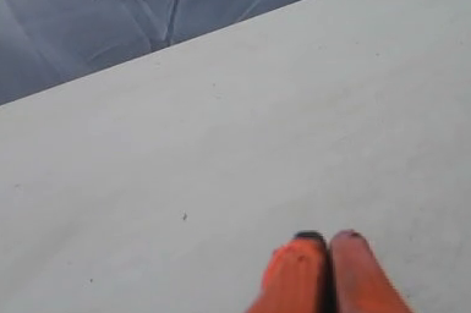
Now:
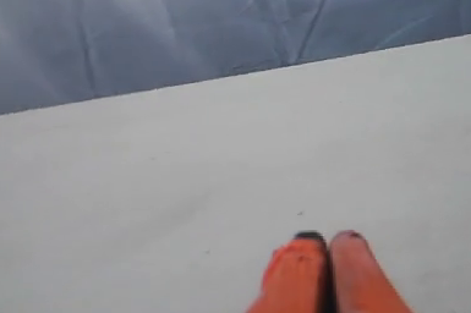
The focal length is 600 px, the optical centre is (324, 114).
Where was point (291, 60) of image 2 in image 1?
[161, 37]
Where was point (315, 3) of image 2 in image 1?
out of view
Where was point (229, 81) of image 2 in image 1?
[94, 78]
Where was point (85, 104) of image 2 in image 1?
out of view
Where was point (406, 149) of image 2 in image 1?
[288, 126]
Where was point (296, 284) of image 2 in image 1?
on the gripper
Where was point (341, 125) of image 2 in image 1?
[220, 110]
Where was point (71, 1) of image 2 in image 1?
out of view
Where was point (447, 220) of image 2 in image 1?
[334, 195]
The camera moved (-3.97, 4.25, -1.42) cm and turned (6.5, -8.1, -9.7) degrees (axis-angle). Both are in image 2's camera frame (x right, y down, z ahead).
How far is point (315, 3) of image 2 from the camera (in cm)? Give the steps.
Match in image 1: out of view, so can't triangulate
Depth by eye ~ 82.5 cm
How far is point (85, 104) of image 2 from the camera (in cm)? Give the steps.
Match in image 1: out of view, so can't triangulate
Depth by eye ~ 68.0 cm
